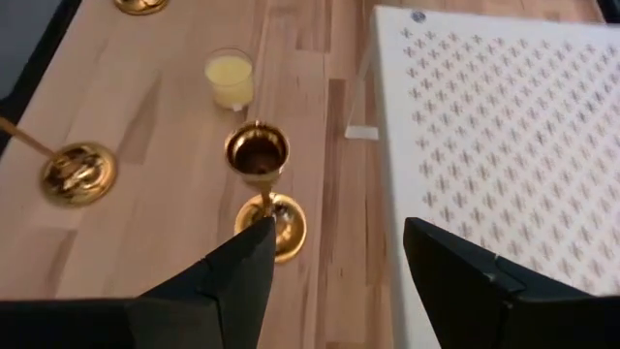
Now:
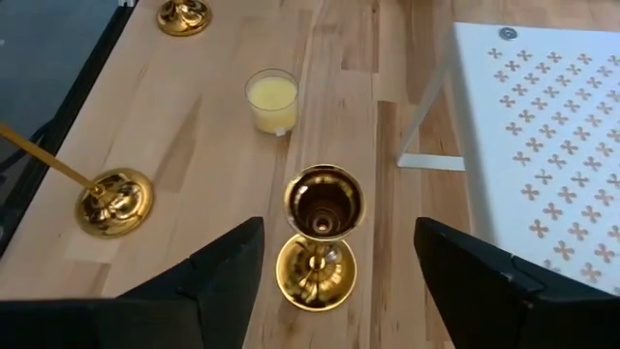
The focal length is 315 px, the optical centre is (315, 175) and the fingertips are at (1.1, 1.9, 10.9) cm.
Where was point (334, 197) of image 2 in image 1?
[269, 151]
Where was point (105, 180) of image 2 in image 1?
[68, 153]
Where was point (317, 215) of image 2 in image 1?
[256, 166]
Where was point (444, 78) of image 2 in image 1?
[371, 55]
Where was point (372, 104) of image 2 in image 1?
[324, 82]
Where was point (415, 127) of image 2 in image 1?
[355, 100]
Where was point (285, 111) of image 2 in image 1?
[240, 87]
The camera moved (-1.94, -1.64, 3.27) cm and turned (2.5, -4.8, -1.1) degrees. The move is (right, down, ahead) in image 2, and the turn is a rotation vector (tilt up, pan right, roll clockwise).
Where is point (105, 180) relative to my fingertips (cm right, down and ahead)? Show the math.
Same point in image 1: (68, 153)
Lens distortion: small
Corrected for the turn = (68, 153) rotated by (-2.5, 4.8, 1.1) degrees = (109, 163)
Disparity in y = 163 - 180 = -17 px
Pixels from centre = 163 - 175 = -12 px
Depth = (focal length * move down - pixels from centre * move ahead) / disparity = (315 * (-1.64) - (-12) * 3.27) / (-17) = (-516.6 - (-39.24)) / (-17) = -477.36 / (-17) = 28.1 cm
Right of the camera ≈ -19.1 cm
Down from the camera ≈ 0.5 cm
From the fingertips = (right, down, depth) - fingertips = (-19.1, 0.5, 28.1) - (1.1, 1.9, 10.9) = (-20.2, -1.4, 17.2) cm
Would closing now pinch that exact spot? no
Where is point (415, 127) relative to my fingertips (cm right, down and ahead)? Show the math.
Same point in image 1: (355, 100)
Lens distortion: small
Corrected for the turn = (355, 100) rotated by (-2.5, 4.8, 1.1) degrees = (383, 114)
Disparity in x = 383 - 415 = -32 px
Pixels from centre = 383 - 315 = 68 px
Depth = (focal length * move right - pixels from centre * move ahead) / disparity = (315 * (-1.94) - 68 * 3.27) / (-32) = (-611.1 - 222.36) / (-32) = -833.46 / (-32) = 26.0 cm
Right of the camera = (x - centre x) * depth / focal length = (415 - 315) * 26.0 / 315 = 8.3 cm
Down from the camera = (y - centre y) * depth / focal length = (127 - 175) * 26.0 / 315 = -4.0 cm
From the fingertips = (right, down, depth) - fingertips = (8.3, -4.0, 26.0) - (1.1, 1.9, 10.9) = (7.2, -5.9, 15.1) cm
Would closing now pinch that exact spot? no
